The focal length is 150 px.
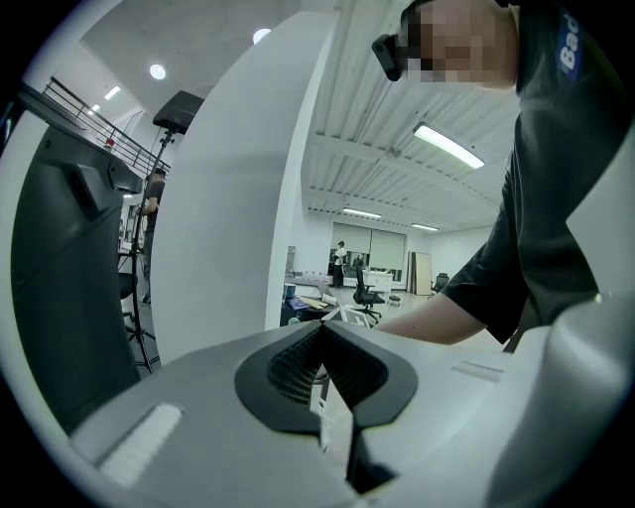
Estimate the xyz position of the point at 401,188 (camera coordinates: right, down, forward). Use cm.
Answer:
(186.7, -138.6, 299.6)

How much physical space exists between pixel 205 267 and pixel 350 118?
7.284 feet

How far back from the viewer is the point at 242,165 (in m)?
0.209

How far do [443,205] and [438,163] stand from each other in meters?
1.934

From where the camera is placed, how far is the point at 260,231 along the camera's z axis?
21.0 centimetres

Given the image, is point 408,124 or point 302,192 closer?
point 408,124

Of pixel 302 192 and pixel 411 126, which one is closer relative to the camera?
pixel 411 126

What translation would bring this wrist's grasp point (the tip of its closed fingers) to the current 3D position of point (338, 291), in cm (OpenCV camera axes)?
(66.3, 137.9, 479.6)

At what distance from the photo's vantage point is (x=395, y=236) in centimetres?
523.1

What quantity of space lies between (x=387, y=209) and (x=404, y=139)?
2625 millimetres

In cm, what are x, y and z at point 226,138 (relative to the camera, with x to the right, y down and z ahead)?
(-16.7, -20.0, 20.7)

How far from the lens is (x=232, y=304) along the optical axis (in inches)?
7.98

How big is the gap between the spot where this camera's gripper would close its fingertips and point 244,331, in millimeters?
174

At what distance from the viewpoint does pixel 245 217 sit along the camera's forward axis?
20.8 centimetres

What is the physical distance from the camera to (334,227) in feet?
17.331

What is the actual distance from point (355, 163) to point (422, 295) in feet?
17.340

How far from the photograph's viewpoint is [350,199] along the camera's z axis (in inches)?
156.69

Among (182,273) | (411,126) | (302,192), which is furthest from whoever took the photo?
(302,192)

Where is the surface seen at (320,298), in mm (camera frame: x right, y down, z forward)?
(14, 345, 1013)

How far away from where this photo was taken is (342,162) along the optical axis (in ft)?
8.206

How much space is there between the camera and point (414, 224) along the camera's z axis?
4377 mm

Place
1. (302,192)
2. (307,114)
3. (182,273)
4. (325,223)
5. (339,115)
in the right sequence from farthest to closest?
1. (325,223)
2. (302,192)
3. (339,115)
4. (307,114)
5. (182,273)

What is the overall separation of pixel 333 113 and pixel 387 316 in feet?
12.366

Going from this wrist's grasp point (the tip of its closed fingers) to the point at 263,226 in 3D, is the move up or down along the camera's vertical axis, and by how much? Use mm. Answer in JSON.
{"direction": "up", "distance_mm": 86}

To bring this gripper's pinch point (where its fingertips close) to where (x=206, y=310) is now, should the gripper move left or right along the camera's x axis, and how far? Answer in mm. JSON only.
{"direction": "left", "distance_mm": 189}

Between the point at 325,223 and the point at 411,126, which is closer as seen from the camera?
the point at 411,126

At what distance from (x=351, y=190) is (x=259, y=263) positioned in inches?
149.68
